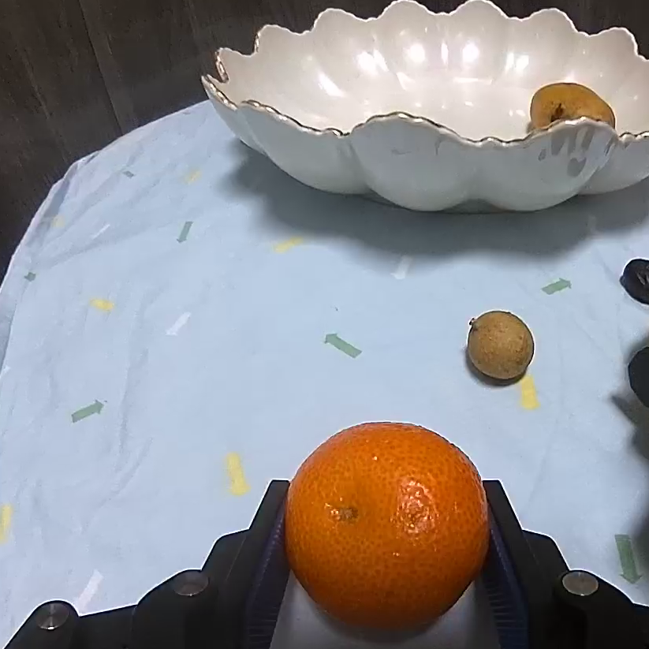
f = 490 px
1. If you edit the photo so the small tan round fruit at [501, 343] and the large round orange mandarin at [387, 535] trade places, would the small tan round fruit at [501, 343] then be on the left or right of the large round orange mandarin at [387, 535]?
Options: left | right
left
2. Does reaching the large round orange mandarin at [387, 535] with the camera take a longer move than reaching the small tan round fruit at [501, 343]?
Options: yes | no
no
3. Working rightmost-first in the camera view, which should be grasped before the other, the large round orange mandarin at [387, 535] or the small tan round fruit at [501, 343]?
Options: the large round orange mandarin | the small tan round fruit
the small tan round fruit
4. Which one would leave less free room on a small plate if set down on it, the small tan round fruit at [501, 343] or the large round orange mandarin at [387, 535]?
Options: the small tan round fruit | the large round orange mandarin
the large round orange mandarin
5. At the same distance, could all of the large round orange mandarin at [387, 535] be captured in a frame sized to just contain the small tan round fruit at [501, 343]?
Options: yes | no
no
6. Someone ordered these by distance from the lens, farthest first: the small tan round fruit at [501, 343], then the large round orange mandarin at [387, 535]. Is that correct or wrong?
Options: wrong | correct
correct
